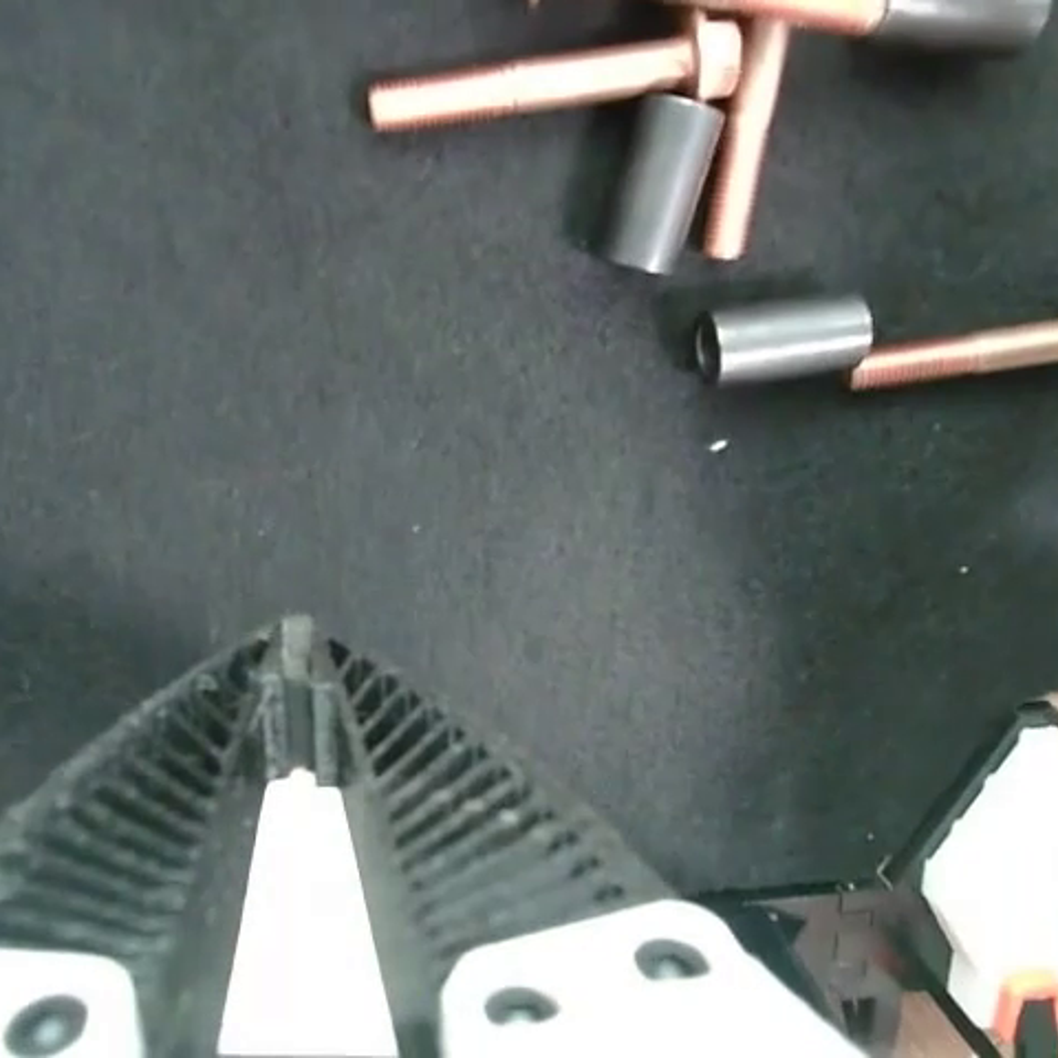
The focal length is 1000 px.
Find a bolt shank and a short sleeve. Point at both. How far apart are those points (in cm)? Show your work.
Bolt shank: at (746, 133), depth ≈ 21.4 cm
Short sleeve: at (664, 181), depth ≈ 21.3 cm
Difference across the image ≈ 2.0 cm
Depth difference = 21.4 − 21.3 = 0.1 cm
Straight-line distance = √(difference across the image² + depth difference²) = √(2.0² + 0.1²) = 2.0 cm
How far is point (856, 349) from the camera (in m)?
0.22
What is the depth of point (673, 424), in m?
0.23
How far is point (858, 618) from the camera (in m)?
0.25
